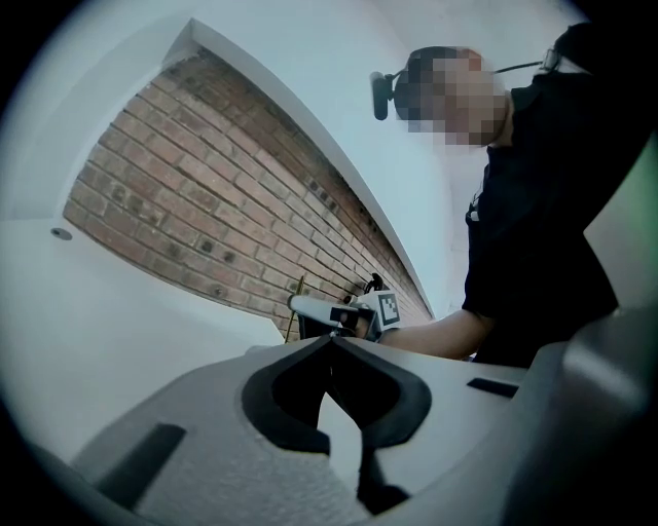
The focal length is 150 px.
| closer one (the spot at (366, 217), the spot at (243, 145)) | spot at (243, 145) |
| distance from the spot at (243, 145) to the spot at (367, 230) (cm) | 76.7 |
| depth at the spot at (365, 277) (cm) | 102.4 |
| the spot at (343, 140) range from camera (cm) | 49.0 |
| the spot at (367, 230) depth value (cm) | 93.3 |
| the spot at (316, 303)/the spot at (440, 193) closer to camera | spot at (316, 303) |
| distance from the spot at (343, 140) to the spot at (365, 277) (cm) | 79.9 |
